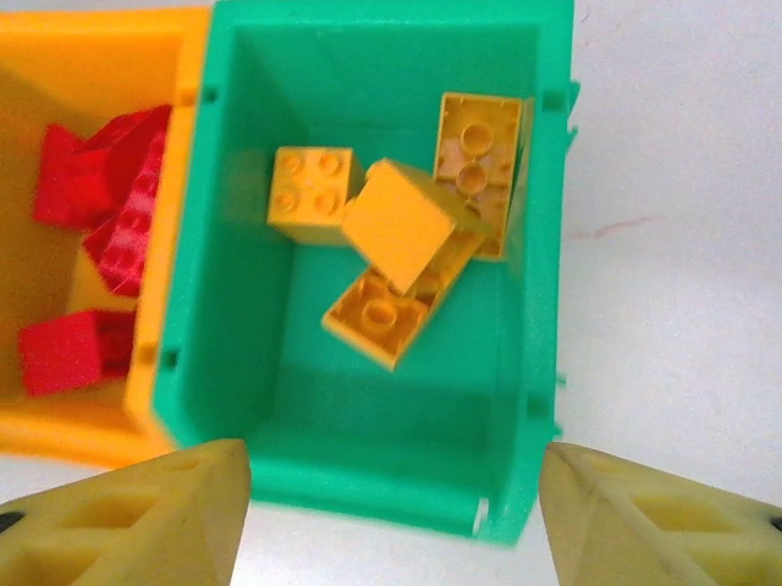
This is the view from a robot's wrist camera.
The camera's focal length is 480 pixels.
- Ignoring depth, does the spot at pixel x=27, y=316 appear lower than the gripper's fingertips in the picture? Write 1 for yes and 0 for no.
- 0
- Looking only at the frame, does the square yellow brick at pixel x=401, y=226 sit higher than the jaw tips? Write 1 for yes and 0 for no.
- 1
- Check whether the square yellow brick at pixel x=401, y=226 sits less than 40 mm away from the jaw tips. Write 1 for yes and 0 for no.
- 0
